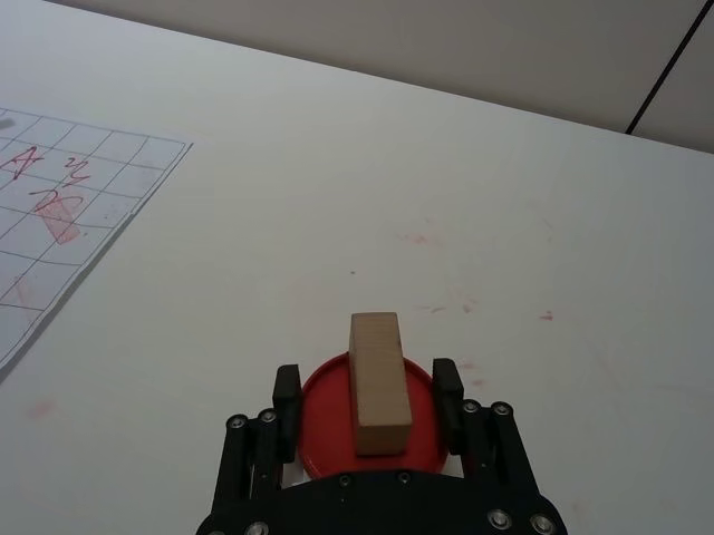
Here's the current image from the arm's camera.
The spot at pixel x=167, y=97 from the stamp @ x=378, y=385, distance (cm)? Leave out the unit. -> 29.7
Find the distance between the spot at pixel x=199, y=268 and the camera. (Unit: cm) Leave out the unit. -> 23.6
What is the Euclidean distance between the spot at pixel x=199, y=268 and the spot at pixel x=231, y=117 (cm)? Leave out the unit. -> 14.9
From where this photo was taken, how far away is the stamp @ x=378, y=385 (cm)? Leave out the unit. -> 15.4
Is the spot at pixel x=550, y=438 farther from the camera than the spot at pixel x=189, y=65, or is it the other way around? -> spot at pixel x=189, y=65
Estimate how far the spot at pixel x=223, y=242 lies from the spot at pixel x=151, y=337 in the physical scene. (Unit: cm) Leave out the unit. -> 6.8
From the viewpoint of this shot, is the spot at pixel x=223, y=242 under 60 cm away? Write 1 for yes and 0 for no. -> 1
is the spot at pixel x=231, y=117 further away than 21 cm from cam
Write 1 for yes and 0 for no. -> 1
